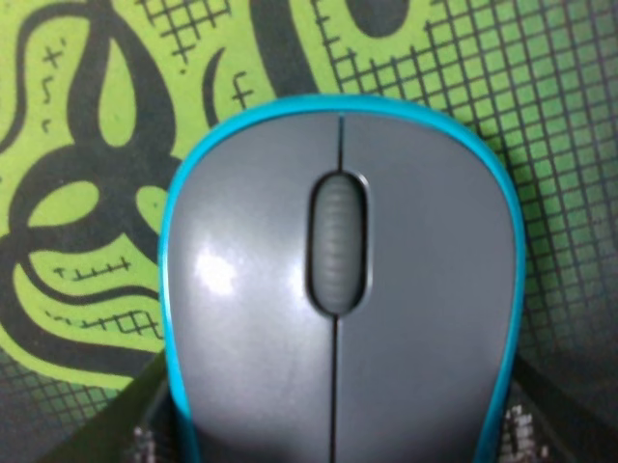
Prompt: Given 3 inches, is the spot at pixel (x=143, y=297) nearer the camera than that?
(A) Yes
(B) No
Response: B

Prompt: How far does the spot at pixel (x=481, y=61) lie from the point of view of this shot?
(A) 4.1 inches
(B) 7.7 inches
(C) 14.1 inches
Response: A

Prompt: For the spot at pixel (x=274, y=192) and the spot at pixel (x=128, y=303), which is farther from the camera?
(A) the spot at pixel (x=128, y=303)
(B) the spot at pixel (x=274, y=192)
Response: A

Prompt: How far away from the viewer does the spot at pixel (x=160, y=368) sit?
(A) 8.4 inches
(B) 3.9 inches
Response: B

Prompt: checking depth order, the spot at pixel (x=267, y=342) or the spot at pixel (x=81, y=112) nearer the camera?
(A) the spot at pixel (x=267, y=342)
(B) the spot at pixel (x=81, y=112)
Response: A

